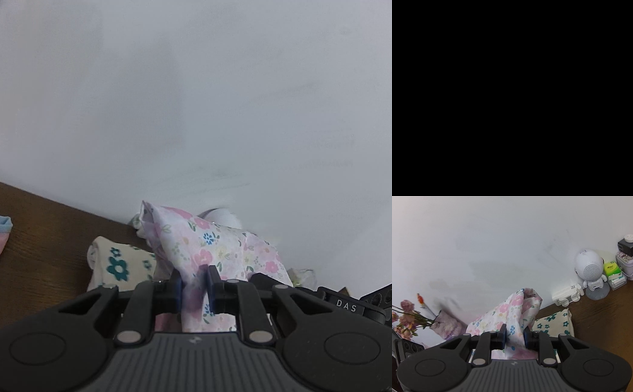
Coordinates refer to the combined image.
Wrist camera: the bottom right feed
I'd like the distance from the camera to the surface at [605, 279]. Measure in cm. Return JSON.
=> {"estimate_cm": 24.9}
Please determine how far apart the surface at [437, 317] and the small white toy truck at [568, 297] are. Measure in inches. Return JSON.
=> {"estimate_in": 21.8}
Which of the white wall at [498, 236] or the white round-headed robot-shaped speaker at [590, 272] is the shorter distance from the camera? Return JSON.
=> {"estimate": "white round-headed robot-shaped speaker"}
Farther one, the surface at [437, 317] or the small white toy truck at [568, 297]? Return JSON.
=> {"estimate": "surface at [437, 317]"}
